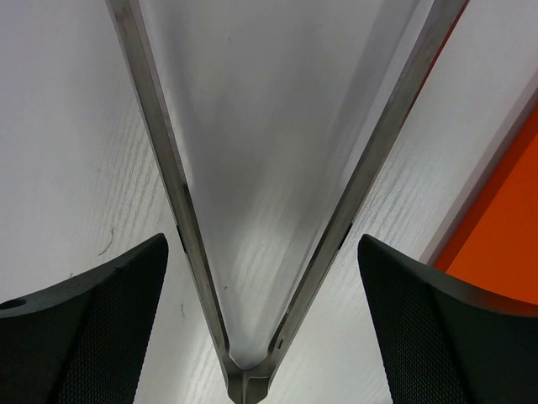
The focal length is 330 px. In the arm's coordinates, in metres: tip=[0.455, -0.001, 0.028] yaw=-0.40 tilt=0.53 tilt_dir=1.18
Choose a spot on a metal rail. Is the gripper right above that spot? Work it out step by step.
Metal rail: at (247, 385)
Where the gripper would land: (262, 231)
Error right in the picture ≈ -0.009 m
Error up in the picture ≈ -0.102 m
Picture right, in the arm's axes = (cos(yaw), sin(yaw)) = (cos(-0.40), sin(-0.40)) = (0.921, -0.389)
Picture up, in the arm's axes = (-sin(yaw), cos(yaw)) = (0.389, 0.921)
Move = error right × picture right + error up × picture up = -0.009 × (0.921, -0.389) + (-0.102) × (0.389, 0.921) = (-0.048, -0.090) m
Goal = tip + move = (0.455, -0.001) + (-0.048, -0.090) = (0.407, -0.091) m
Length of the move = √((-0.048)² + (-0.090)²) = 0.102 m
Lined up (within 0.02 m)? 0.102 ≥ 0.02, so no
